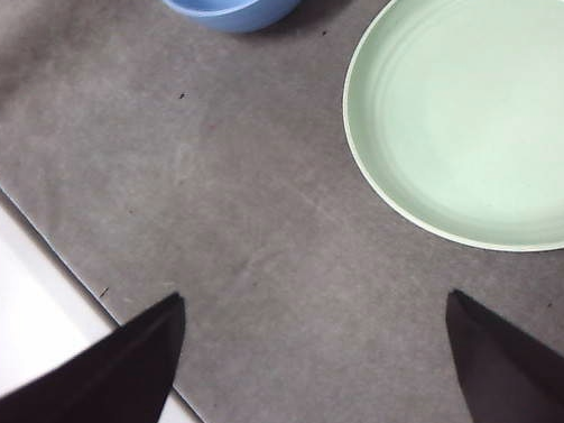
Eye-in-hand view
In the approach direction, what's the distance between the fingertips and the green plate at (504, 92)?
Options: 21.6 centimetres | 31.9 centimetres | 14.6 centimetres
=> 21.6 centimetres
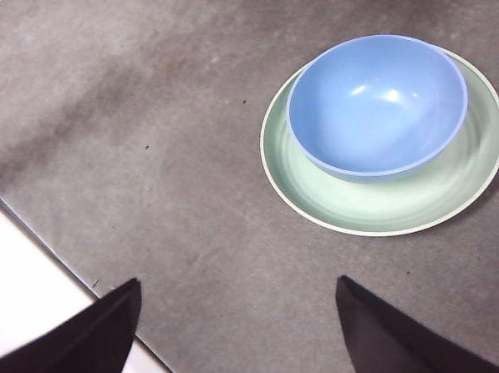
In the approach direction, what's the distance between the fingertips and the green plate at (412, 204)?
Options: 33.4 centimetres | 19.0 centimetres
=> 19.0 centimetres
